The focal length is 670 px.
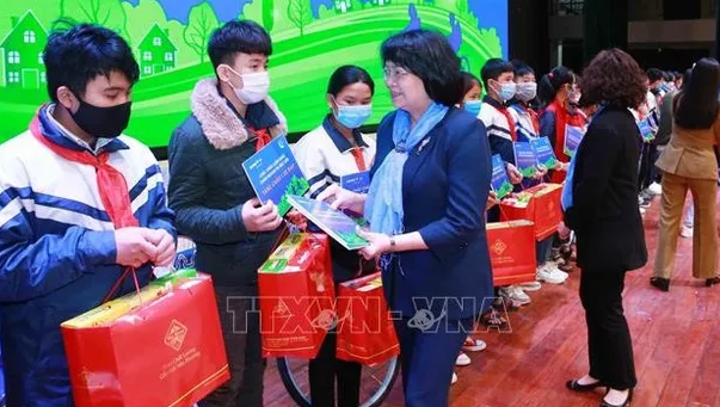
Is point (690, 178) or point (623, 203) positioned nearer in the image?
point (623, 203)

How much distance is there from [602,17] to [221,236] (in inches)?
395

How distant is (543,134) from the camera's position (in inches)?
171

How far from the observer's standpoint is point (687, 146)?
4.02 m

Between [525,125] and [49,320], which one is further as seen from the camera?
[525,125]

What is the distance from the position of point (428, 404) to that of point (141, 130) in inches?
70.0

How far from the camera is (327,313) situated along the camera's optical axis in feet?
6.85

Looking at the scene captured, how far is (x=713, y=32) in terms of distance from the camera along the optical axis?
1460 cm

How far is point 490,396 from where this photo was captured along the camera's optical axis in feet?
9.38

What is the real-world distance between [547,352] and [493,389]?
52 cm

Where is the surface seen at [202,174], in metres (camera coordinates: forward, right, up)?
(1.88, -0.44, 0.08)

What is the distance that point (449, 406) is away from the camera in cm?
277

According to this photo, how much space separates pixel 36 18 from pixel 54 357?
4.69 ft

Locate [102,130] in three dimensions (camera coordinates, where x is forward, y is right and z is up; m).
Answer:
(1.43, -0.55, 0.16)

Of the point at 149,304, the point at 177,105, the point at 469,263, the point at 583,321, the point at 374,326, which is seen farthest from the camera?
the point at 583,321

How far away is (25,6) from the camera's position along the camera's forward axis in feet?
7.51

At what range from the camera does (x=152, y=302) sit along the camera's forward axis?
1375 millimetres

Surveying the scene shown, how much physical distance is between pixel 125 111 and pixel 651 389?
2483 mm

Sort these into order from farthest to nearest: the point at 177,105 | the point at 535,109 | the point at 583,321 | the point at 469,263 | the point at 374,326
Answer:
the point at 535,109
the point at 583,321
the point at 177,105
the point at 374,326
the point at 469,263

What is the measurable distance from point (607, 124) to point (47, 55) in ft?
6.18

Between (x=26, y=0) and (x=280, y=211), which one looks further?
(x=26, y=0)

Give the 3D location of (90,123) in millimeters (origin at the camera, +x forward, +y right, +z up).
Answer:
(1417, -570, 169)

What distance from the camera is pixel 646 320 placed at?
3722 mm
